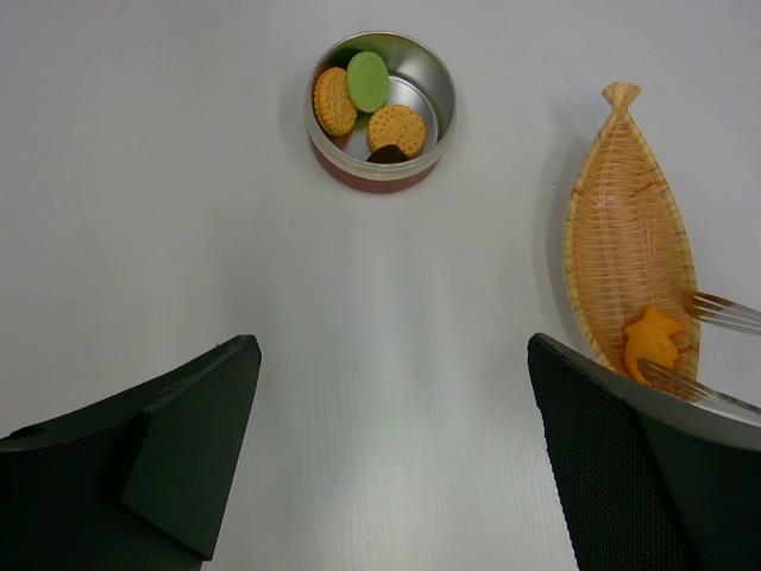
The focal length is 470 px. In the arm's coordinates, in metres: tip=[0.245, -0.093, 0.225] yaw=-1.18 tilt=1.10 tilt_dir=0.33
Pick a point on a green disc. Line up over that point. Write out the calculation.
Green disc: at (365, 71)
Spot straight below the gripper: (360, 373)
Offset right in the picture ≈ -0.003 m
Offset up in the picture ≈ 0.226 m
Picture right, in the arm's axes = (cos(yaw), sin(yaw)) = (cos(-1.18), sin(-1.18)) = (0.381, -0.925)
Picture up, in the arm's axes = (-sin(yaw), cos(yaw)) = (0.925, 0.381)
Move = offset right × picture right + offset up × picture up = -0.003 × (0.381, -0.925) + 0.226 × (0.925, 0.381) = (0.208, 0.089) m
New position = tip + move = (0.245, -0.093) + (0.208, 0.089) = (0.453, -0.004) m
Length of the move = √(0.208² + 0.089²) = 0.226 m
Lined up before the move (within 0.02 m)? 0.226 ≥ 0.02, so no
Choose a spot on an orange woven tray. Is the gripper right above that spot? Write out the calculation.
Orange woven tray: at (627, 256)
Spot straight below the gripper: (360, 373)
Offset right in the picture ≈ 0.219 m
Offset up in the picture ≈ 0.097 m
Picture right, in the arm's axes = (cos(yaw), sin(yaw)) = (cos(-1.18), sin(-1.18)) = (0.381, -0.925)
Picture up, in the arm's axes = (-sin(yaw), cos(yaw)) = (0.925, 0.381)
Move = offset right × picture right + offset up × picture up = 0.219 × (0.381, -0.925) + 0.097 × (0.925, 0.381) = (0.173, -0.166) m
New position = tip + move = (0.245, -0.093) + (0.173, -0.166) = (0.418, -0.259) m
Length of the move = √(0.173² + (-0.166)²) = 0.240 m
Lined up (within 0.02 m)? 0.240 ≥ 0.02, so no
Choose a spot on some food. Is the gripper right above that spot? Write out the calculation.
Food: at (648, 336)
Spot straight below the gripper: (360, 373)
Offset right in the picture ≈ 0.219 m
Offset up in the picture ≈ 0.028 m
Picture right, in the arm's axes = (cos(yaw), sin(yaw)) = (cos(-1.18), sin(-1.18)) = (0.381, -0.925)
Picture up, in the arm's axes = (-sin(yaw), cos(yaw)) = (0.925, 0.381)
Move = offset right × picture right + offset up × picture up = 0.219 × (0.381, -0.925) + 0.028 × (0.925, 0.381) = (0.109, -0.192) m
New position = tip + move = (0.245, -0.093) + (0.109, -0.192) = (0.354, -0.285) m
Length of the move = √(0.109² + (-0.192)²) = 0.221 m
Lined up (within 0.02 m)? 0.221 ≥ 0.02, so no
